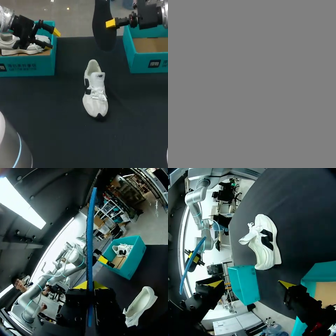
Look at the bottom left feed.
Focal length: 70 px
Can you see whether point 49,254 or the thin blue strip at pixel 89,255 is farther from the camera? The farther one is point 49,254.
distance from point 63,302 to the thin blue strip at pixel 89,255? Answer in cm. The distance is about 212.0cm.
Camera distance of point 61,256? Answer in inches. Somewhere near 64.9in.
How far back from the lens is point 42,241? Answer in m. 4.400m.
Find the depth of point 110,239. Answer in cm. Maybe 137.2cm.
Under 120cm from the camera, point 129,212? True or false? false
